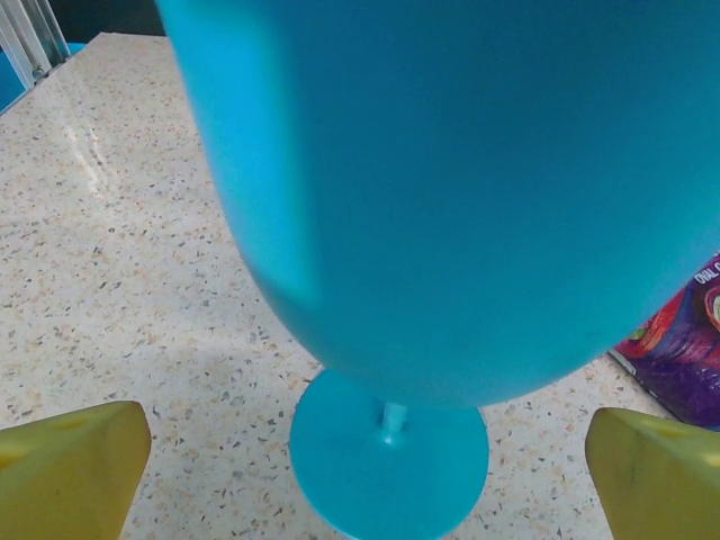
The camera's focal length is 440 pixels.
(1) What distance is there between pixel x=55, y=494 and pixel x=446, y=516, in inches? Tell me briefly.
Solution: Around 4.8 inches.
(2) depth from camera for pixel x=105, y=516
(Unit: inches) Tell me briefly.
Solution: It's 3.2 inches away.
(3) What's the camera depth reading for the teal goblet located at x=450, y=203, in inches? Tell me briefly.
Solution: Close to 1.6 inches.
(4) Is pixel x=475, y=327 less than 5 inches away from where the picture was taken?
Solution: Yes
